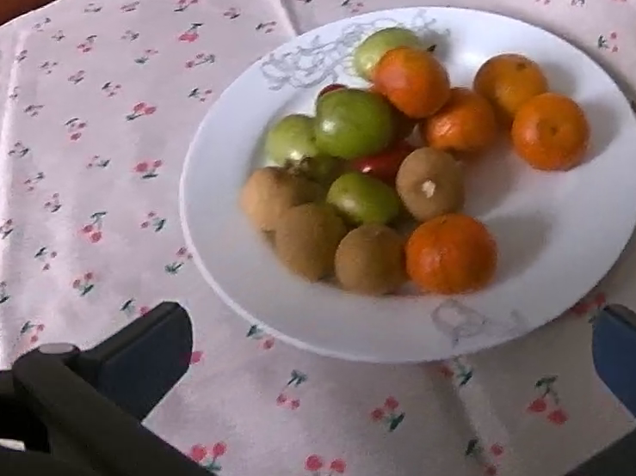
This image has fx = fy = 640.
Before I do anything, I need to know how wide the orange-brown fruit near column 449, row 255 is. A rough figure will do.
3 cm or so.
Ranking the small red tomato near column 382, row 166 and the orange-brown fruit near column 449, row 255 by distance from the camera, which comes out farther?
The small red tomato is the farther one.
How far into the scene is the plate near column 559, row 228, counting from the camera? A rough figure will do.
It's 25 cm away.
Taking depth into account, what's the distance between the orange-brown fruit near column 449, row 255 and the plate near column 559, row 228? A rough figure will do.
6 cm
